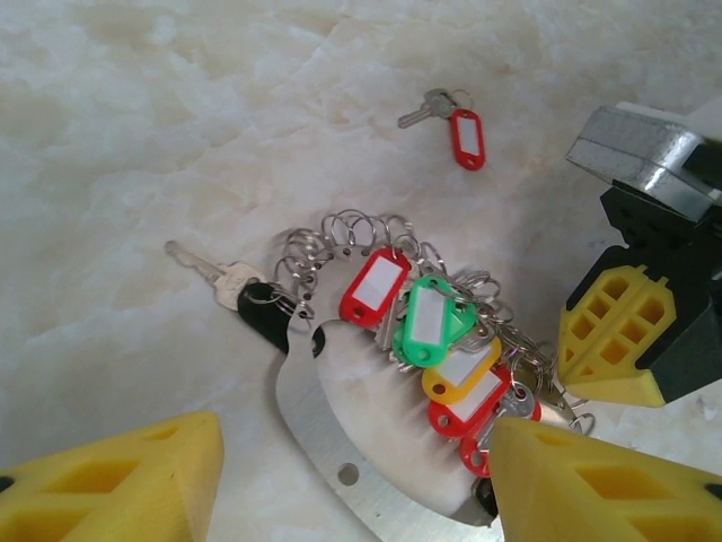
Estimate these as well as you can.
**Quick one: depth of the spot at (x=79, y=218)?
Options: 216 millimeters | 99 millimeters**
216 millimeters

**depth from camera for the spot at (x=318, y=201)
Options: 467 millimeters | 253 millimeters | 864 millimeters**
253 millimeters

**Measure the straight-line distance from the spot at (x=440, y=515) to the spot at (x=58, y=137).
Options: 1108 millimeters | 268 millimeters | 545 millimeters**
268 millimeters

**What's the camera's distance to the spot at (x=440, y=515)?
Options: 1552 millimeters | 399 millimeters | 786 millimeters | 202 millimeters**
202 millimeters

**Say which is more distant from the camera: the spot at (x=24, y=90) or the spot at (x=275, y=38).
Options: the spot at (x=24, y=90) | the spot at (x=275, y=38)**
the spot at (x=275, y=38)

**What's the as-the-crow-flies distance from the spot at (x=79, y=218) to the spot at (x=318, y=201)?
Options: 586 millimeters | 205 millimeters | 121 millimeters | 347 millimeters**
121 millimeters

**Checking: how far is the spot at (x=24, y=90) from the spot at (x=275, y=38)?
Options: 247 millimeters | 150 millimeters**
150 millimeters

